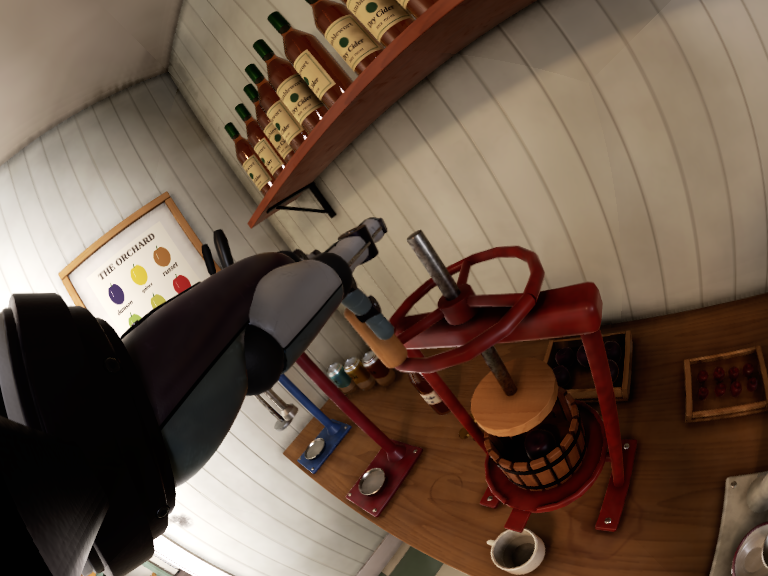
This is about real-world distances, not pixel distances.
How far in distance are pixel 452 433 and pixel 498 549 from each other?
13.26 inches

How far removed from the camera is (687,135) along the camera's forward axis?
268 millimetres

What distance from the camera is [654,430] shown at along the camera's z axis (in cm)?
32.0

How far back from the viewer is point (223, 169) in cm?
106.0

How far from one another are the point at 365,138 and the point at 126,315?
938 mm

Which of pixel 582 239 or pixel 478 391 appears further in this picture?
pixel 582 239

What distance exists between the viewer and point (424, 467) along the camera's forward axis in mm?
597

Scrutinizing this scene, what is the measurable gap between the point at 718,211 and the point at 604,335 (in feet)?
1.175

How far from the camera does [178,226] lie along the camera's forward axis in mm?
916

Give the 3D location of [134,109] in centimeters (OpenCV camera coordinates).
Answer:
(-105.6, -75.5, 81.0)

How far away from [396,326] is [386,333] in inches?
4.19

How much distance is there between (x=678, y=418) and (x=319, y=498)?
1.260 metres

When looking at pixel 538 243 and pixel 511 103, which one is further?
pixel 538 243

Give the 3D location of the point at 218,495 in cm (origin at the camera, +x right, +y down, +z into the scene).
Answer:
(-60.6, 76.0, 81.0)

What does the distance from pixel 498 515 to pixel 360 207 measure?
0.801 meters

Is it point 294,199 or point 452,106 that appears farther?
point 294,199

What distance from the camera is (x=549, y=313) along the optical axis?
0.202m

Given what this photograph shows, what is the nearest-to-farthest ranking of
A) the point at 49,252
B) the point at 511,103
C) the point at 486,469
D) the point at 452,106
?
the point at 486,469, the point at 511,103, the point at 452,106, the point at 49,252

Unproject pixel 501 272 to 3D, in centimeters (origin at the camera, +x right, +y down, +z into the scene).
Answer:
(28.3, -3.7, 69.3)

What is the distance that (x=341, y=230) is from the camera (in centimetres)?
93.9

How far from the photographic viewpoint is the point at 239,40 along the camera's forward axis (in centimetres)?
62.9

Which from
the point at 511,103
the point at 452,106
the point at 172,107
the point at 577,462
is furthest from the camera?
the point at 172,107

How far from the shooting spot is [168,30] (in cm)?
67.7
